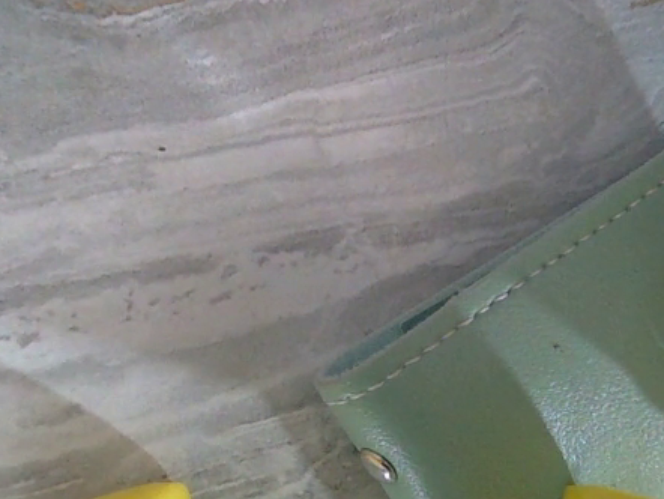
- Based on this photo, what's the distance between the point at column 643, row 175 and the point at column 461, row 137 in centimetres?
- ~2.8 centimetres
- The point at column 586, row 215 and the point at column 299, row 194: distance in centimetres?
- ~4.2 centimetres
- What depth does the camera see the point at column 461, row 137 at in centimetres?
- ~9.4 centimetres
